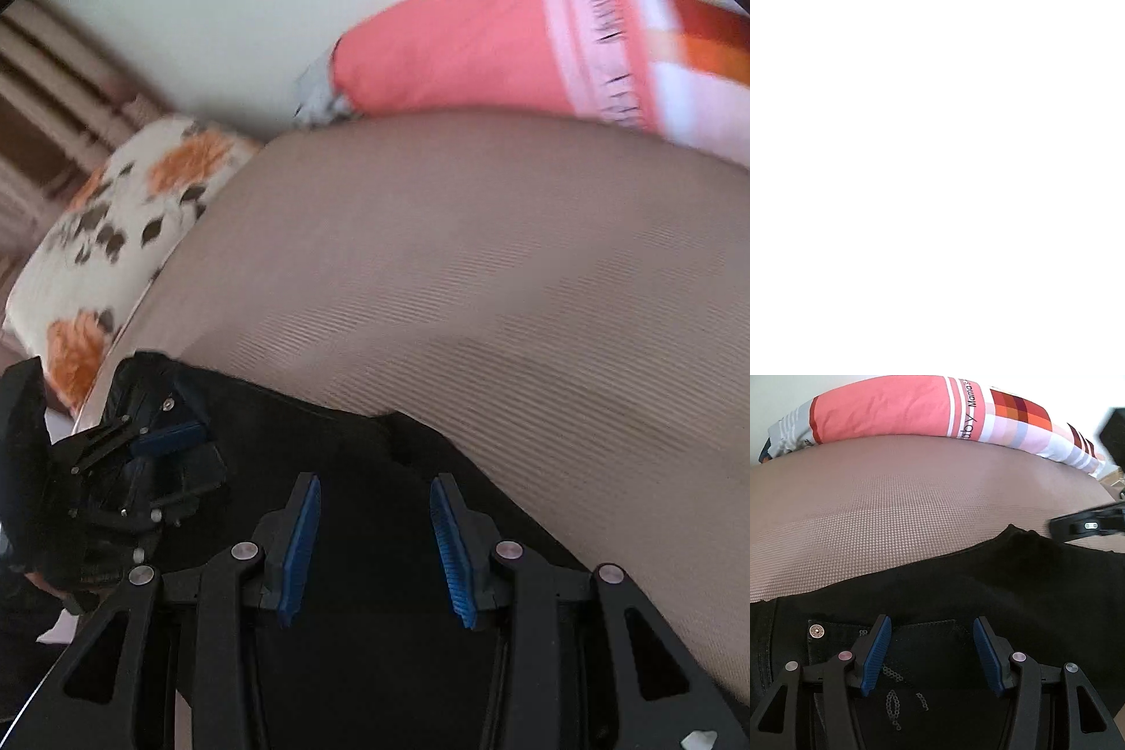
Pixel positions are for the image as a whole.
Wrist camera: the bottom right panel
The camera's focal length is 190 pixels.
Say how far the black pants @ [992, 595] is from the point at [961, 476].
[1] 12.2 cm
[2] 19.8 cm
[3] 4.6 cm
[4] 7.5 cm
2
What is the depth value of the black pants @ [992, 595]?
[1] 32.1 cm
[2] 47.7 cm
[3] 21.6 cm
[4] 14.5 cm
4
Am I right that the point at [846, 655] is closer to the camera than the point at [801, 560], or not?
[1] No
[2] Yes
2
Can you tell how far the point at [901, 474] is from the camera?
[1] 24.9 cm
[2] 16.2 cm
1
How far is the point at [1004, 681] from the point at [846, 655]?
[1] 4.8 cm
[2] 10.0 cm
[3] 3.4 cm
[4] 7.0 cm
4
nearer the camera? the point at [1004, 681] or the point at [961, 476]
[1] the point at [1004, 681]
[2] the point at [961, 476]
1
